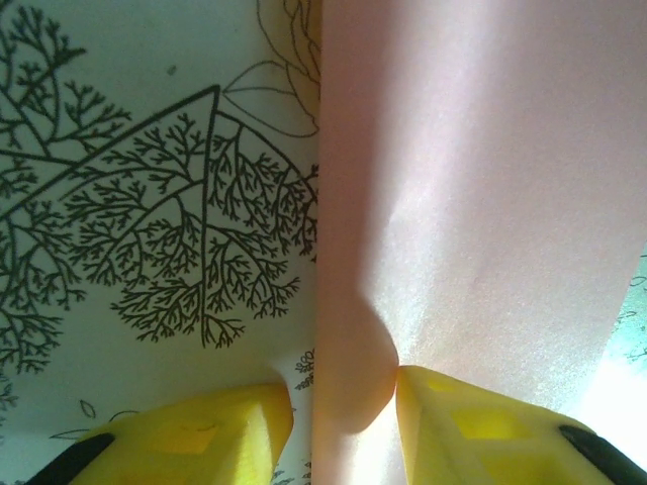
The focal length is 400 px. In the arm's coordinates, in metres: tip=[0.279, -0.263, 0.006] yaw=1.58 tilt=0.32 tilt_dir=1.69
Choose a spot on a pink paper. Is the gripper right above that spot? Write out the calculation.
Pink paper: pixel (483, 196)
Spot straight below the gripper: (334, 387)
Gap right in the picture ~ 0.031 m
Gap up in the picture ~ 0.045 m
Picture right, in the arm's axes = (cos(yaw), sin(yaw)) = (cos(1.58), sin(1.58)) = (-0.009, 1.000)
Picture up, in the arm's axes = (-sin(yaw), cos(yaw)) = (-1.000, -0.009)
Move = gap right * picture right + gap up * picture up = 0.031 * (-0.009, 1.000) + 0.045 * (-1.000, -0.009) = (-0.045, 0.031) m
New position = tip + move = (0.279, -0.263) + (-0.045, 0.031) = (0.234, -0.232) m
Distance to move = sqrt((-0.045)**2 + 0.031**2) = 0.055 m
Lined up (within 0.02 m)? 0.055 >= 0.02, so no
